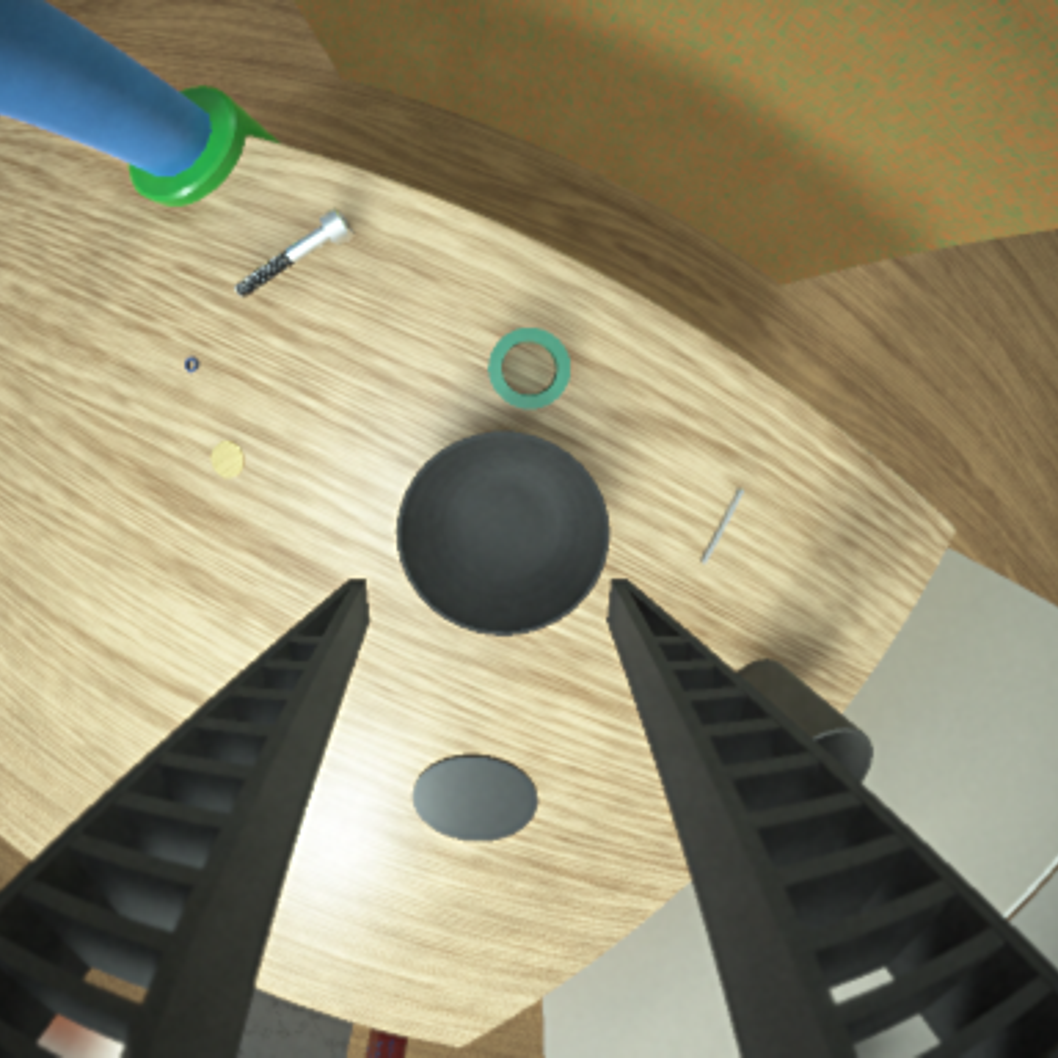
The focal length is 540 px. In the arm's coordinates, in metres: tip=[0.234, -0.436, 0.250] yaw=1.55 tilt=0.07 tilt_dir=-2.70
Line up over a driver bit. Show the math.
Driver bit: pixel (723, 524)
Where the gripper would land: (499, 451)
Gap right in the picture ~ 0.147 m
Gap up in the picture ~ -0.046 m
Picture right, in the arm's axes = (cos(yaw), sin(yaw)) = (cos(1.55), sin(1.55)) = (0.021, 1.000)
Picture up, in the arm's axes = (-sin(yaw), cos(yaw)) = (-1.000, 0.021)
Move = gap right * picture right + gap up * picture up = 0.147 * (0.021, 1.000) + (-0.046) * (-1.000, 0.021) = (0.049, 0.146) m
Goal = tip + move = (0.234, -0.436) + (0.049, 0.146) = (0.283, -0.290) m
Length of the move = sqrt(0.049**2 + 0.146**2) = 0.154 m
Lined up to begin with (within 0.02 m)? 0.154 >= 0.02, so no
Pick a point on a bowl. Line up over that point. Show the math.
Bowl: pixel (502, 533)
Where the gripper would land: (499, 451)
Gap right in the picture ~ 0.002 m
Gap up in the picture ~ -0.054 m
Picture right, in the arm's axes = (cos(yaw), sin(yaw)) = (cos(1.55), sin(1.55)) = (0.021, 1.000)
Picture up, in the arm's axes = (-sin(yaw), cos(yaw)) = (-1.000, 0.021)
Move = gap right * picture right + gap up * picture up = 0.002 * (0.021, 1.000) + (-0.054) * (-1.000, 0.021) = (0.054, 0.001) m
Goal = tip + move = (0.234, -0.436) + (0.054, 0.001) = (0.288, -0.435) m
Length of the move = sqrt(0.054**2 + 0.001**2) = 0.054 m
Lined up to begin with (within 0.02 m)? 0.054 >= 0.02, so no
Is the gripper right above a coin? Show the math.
Coin: pixel (227, 458)
Where the gripper would land: (499, 451)
Gap right in the picture ~ -0.184 m
Gap up in the picture ~ -0.005 m
Picture right, in the arm's axes = (cos(yaw), sin(yaw)) = (cos(1.55), sin(1.55)) = (0.021, 1.000)
Picture up, in the arm's axes = (-sin(yaw), cos(yaw)) = (-1.000, 0.021)
Move = gap right * picture right + gap up * picture up = -0.184 * (0.021, 1.000) + (-0.005) * (-1.000, 0.021) = (0.001, -0.184) m
Goal = tip + move = (0.234, -0.436) + (0.001, -0.184) = (0.235, -0.620) m
Length of the move = sqrt(0.001**2 + (-0.184)**2) = 0.184 m
Lined up (within 0.02 m)? 0.184 >= 0.02, so no
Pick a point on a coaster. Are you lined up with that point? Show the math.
Coaster: pixel (475, 797)
Where the gripper would land: (499, 451)
Gap right in the picture ~ -0.018 m
Gap up in the picture ~ -0.280 m
Picture right, in the arm's axes = (cos(yaw), sin(yaw)) = (cos(1.55), sin(1.55)) = (0.021, 1.000)
Picture up, in the arm's axes = (-sin(yaw), cos(yaw)) = (-1.000, 0.021)
Move = gap right * picture right + gap up * picture up = -0.018 * (0.021, 1.000) + (-0.280) * (-1.000, 0.021) = (0.280, -0.024) m
Goal = tip + move = (0.234, -0.436) + (0.280, -0.024) = (0.514, -0.460) m
Length of the move = sqrt(0.280**2 + (-0.024)**2) = 0.281 m
Lined up (within 0.02 m)? 0.281 >= 0.02, so no
